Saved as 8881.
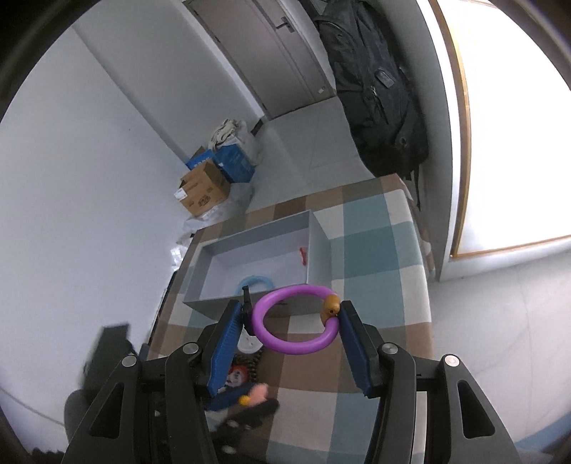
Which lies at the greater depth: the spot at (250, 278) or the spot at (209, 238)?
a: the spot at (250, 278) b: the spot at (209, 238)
b
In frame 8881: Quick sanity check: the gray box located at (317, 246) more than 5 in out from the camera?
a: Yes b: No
a
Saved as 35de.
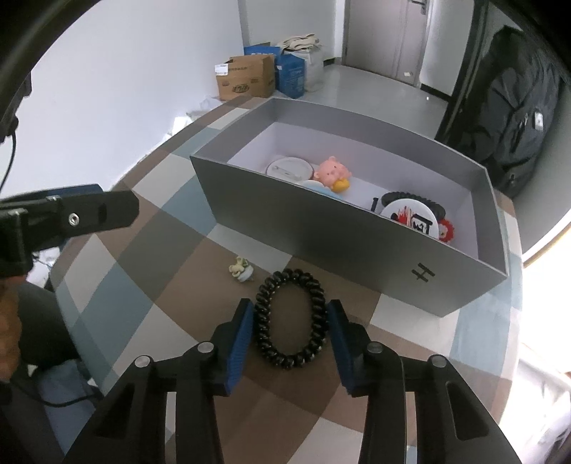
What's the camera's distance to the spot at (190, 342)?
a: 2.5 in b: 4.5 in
b
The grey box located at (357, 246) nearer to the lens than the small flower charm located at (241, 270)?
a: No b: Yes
b
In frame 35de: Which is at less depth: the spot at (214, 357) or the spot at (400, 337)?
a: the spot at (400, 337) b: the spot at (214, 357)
b
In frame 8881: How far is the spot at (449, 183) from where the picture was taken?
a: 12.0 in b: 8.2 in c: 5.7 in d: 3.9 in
a
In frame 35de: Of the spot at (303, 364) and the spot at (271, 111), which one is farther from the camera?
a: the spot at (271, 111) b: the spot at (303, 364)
a
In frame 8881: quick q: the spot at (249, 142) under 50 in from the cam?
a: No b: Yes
a
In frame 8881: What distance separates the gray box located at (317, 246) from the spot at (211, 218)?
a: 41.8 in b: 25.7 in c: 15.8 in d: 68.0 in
a
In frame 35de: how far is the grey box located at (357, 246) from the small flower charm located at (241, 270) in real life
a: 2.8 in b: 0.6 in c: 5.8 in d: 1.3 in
a
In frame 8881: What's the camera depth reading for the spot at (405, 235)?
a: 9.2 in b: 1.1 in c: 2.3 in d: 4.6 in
a
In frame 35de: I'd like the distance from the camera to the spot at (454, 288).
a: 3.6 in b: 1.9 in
a
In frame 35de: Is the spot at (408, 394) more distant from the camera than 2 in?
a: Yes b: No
a
